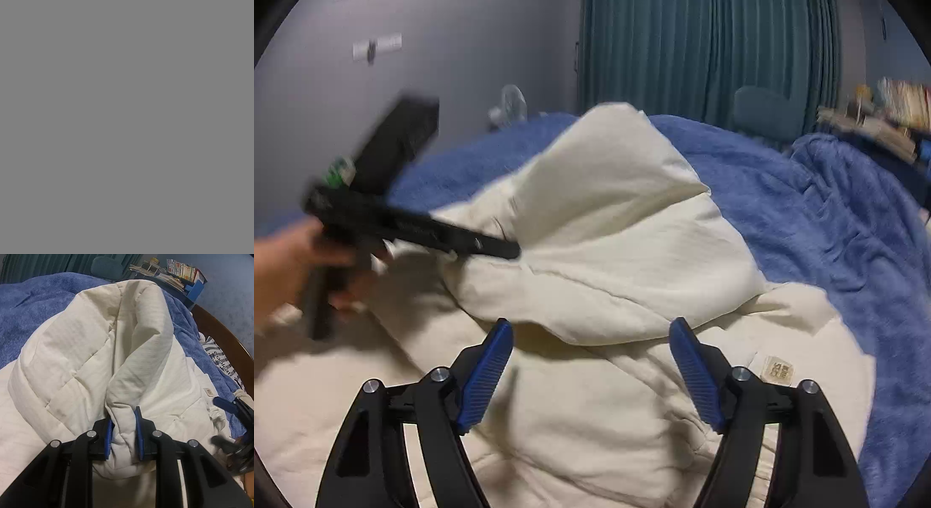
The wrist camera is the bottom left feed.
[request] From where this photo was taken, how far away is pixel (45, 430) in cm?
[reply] 10.0
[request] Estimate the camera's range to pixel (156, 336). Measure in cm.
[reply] 10.6
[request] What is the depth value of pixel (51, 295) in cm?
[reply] 32.2
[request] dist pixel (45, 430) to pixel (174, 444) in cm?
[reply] 12.6
